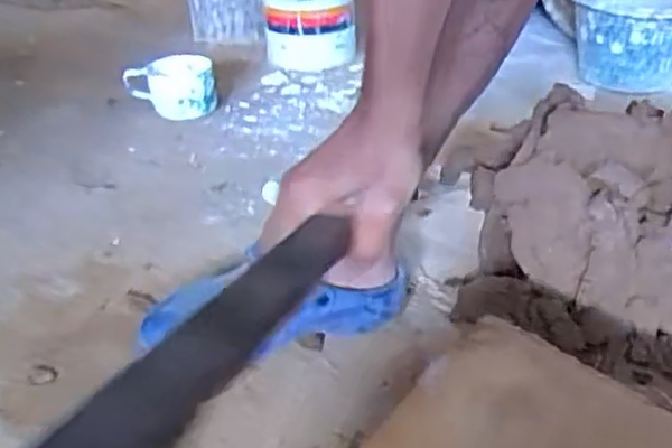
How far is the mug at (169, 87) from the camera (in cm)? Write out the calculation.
Edges: (124, 84), (215, 84)
Actual span ≈ 14.7 cm
Span in the image = 215 − 124 = 91 px
Focal length ≈ 730 px
Distance = focal length × actual span ÷ span in the image = 730 × 14.7 ÷ 91 = 117.9 cm
